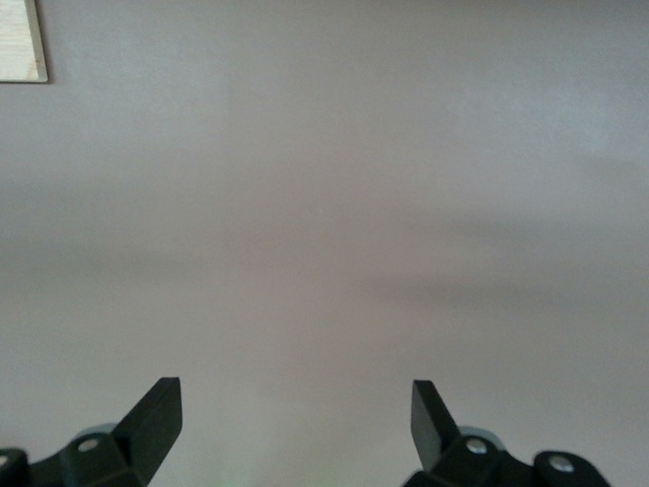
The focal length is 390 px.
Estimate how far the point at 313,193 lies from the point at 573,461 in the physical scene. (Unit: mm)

451

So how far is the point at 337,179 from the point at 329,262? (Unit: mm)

115

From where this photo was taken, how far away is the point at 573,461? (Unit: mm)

94

